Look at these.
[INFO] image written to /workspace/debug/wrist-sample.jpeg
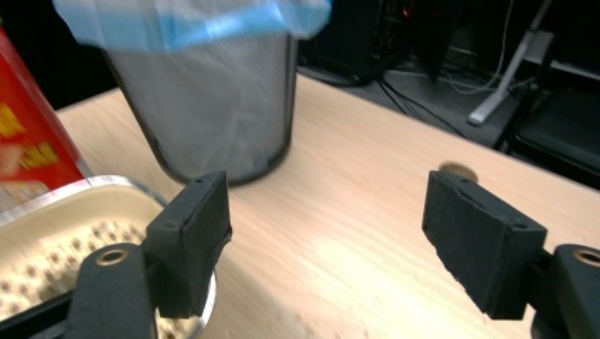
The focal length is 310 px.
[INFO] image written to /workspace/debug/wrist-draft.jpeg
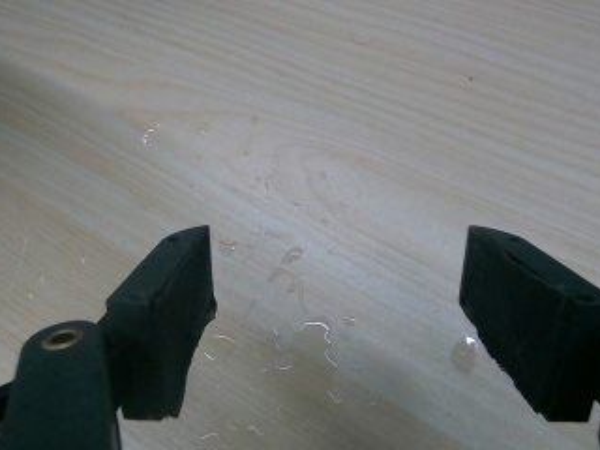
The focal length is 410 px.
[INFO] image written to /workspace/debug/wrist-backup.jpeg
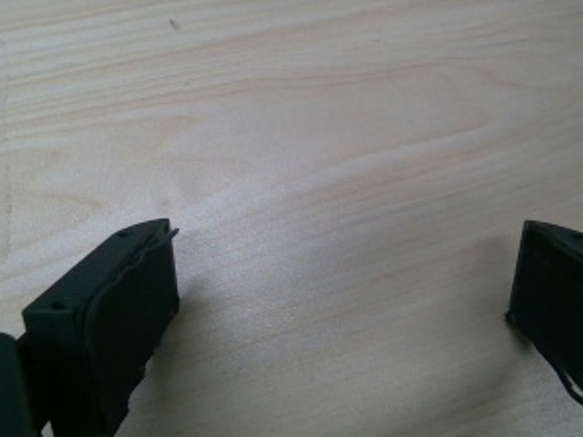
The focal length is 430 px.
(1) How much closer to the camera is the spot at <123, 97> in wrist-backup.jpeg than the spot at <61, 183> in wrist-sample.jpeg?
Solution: 0.147 m
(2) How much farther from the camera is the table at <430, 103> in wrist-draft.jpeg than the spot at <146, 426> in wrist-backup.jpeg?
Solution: 0.093 m
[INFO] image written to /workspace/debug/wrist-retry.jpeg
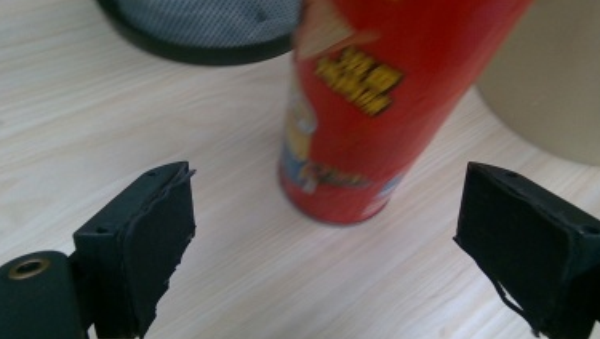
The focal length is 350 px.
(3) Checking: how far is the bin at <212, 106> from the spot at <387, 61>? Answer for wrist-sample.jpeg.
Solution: roughly 1.921 m
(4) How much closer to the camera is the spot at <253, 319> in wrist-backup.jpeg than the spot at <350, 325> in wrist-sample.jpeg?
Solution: 0.157 m
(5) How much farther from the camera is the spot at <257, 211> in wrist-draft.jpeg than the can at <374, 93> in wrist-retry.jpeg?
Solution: 0.044 m
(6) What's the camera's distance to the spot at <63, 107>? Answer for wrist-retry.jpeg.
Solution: roughly 0.215 m
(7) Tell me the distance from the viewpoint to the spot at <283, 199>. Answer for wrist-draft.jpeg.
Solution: roughly 0.158 m
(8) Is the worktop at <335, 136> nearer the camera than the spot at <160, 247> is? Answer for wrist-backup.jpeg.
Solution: no
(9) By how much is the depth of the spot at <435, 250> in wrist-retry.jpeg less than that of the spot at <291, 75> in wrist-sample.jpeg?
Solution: 0.144 m
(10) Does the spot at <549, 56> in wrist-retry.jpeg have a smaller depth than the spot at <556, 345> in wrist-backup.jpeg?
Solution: no
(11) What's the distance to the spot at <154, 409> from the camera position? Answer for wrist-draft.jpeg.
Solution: roughly 0.070 m
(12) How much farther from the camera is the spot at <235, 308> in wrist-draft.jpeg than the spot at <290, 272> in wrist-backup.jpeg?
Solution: 0.025 m
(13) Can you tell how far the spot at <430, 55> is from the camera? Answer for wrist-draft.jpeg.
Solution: roughly 0.205 m
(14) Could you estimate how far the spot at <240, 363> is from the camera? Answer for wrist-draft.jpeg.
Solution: roughly 0.125 m
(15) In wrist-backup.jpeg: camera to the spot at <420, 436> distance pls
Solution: roughly 0.090 m
